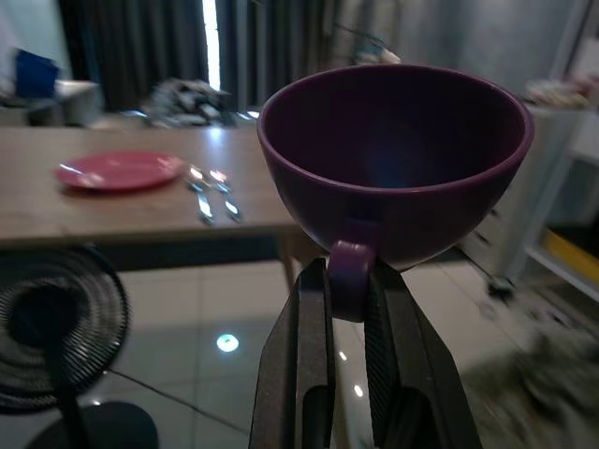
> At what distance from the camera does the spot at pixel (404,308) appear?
8.2 centimetres
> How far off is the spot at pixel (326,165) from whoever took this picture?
16.7 centimetres
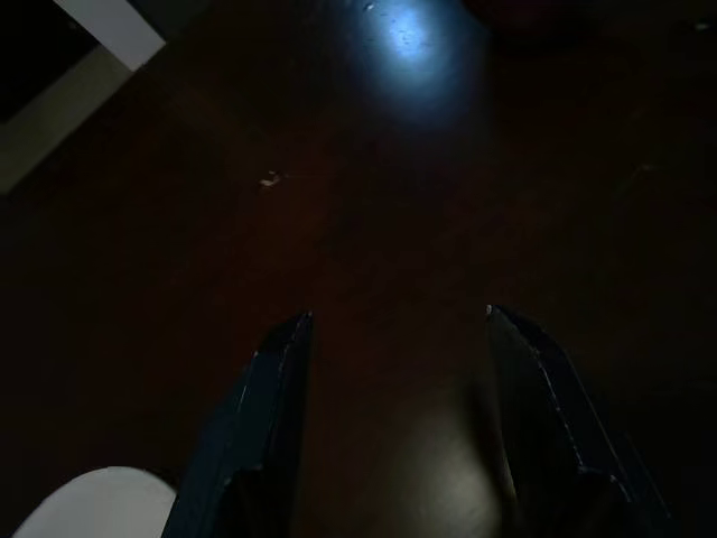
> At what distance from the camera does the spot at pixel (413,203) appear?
24.8 centimetres
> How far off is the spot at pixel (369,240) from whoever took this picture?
25.1 centimetres
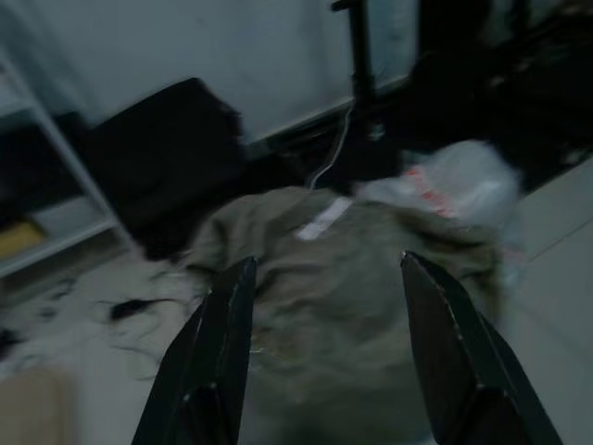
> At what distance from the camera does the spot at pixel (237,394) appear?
8.2 centimetres
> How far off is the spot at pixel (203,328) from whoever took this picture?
7.8 centimetres
